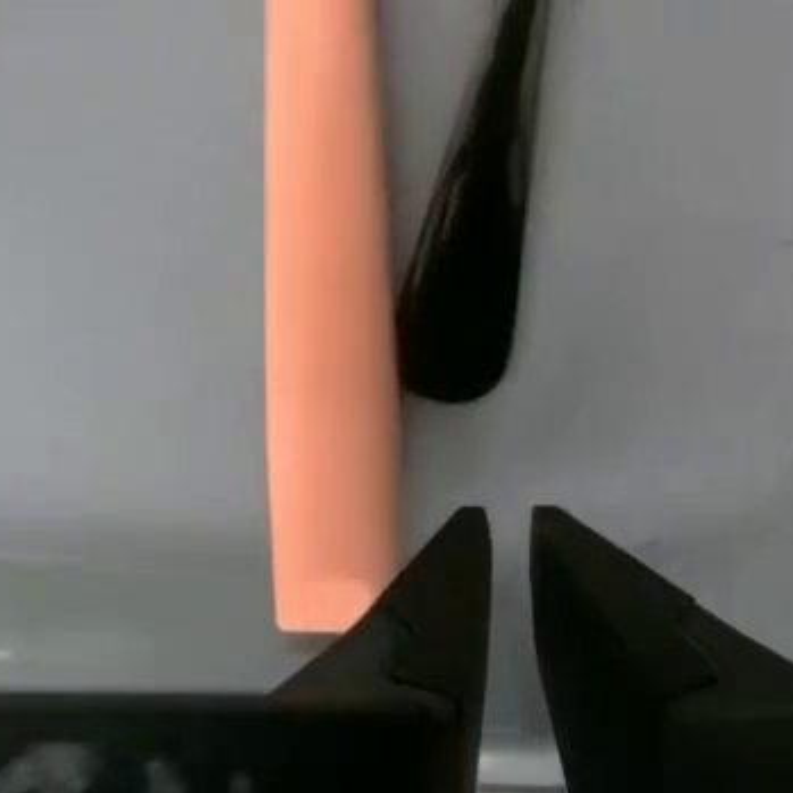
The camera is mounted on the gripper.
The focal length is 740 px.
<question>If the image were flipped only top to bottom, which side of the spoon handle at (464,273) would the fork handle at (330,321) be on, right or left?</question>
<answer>left</answer>
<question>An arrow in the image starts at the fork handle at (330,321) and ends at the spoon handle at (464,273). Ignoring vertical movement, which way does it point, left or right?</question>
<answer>right</answer>
